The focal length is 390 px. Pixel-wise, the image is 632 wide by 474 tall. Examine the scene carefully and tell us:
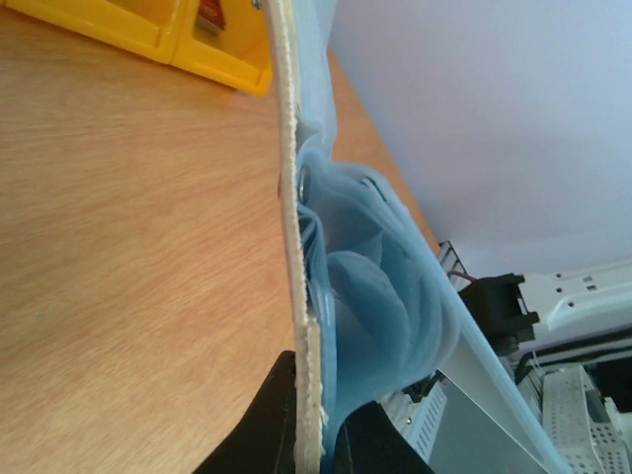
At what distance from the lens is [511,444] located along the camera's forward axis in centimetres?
62.7

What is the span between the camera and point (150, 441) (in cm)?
23.7

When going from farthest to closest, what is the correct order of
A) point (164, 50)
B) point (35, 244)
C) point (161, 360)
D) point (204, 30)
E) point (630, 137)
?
point (630, 137) > point (204, 30) > point (164, 50) > point (161, 360) > point (35, 244)

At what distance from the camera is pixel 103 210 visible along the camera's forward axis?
273 mm

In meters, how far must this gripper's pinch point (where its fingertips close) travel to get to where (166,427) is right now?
0.20

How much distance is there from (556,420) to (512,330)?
18.98 inches

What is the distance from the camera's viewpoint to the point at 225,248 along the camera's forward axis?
0.34 m

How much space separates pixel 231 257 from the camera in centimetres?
34.5

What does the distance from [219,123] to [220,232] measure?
130 mm

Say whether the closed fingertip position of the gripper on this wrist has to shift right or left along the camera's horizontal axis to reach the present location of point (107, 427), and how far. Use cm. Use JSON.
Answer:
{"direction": "left", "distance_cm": 12.0}

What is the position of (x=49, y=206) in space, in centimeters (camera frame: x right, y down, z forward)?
(-17.0, -1.8, 24.7)

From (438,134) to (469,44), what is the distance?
0.16 metres

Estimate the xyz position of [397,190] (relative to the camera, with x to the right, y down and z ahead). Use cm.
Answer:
(15.5, -8.1, 70.8)

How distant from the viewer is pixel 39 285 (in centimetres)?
22.5

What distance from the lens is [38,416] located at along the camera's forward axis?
0.662 feet

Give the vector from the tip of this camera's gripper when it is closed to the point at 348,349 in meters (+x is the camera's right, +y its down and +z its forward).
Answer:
(0.007, -0.010, -0.014)

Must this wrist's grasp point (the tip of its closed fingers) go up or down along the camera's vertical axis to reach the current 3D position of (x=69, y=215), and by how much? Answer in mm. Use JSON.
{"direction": "up", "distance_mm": 46}

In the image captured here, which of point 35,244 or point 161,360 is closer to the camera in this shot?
point 35,244

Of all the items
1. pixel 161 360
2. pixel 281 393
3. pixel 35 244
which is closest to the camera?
pixel 281 393

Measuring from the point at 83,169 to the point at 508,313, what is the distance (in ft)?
1.43

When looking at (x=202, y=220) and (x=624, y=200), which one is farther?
(x=624, y=200)

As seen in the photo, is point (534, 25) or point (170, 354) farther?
point (534, 25)

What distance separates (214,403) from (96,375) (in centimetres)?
8.5

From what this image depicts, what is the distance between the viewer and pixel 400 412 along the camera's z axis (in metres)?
0.44

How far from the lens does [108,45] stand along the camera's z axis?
0.34 metres

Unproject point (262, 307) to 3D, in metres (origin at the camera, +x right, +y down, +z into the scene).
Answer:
(-0.046, 0.066, 0.349)

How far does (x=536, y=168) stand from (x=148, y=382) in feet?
2.25
